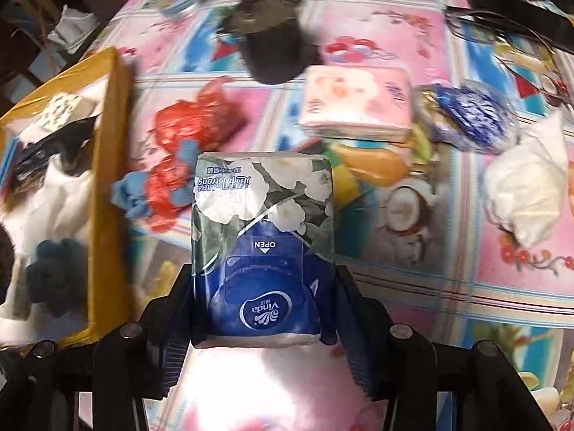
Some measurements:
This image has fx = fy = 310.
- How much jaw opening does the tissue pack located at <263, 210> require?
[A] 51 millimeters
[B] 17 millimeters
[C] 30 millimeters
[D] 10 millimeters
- A
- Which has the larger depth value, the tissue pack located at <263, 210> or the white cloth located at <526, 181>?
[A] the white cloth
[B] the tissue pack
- A
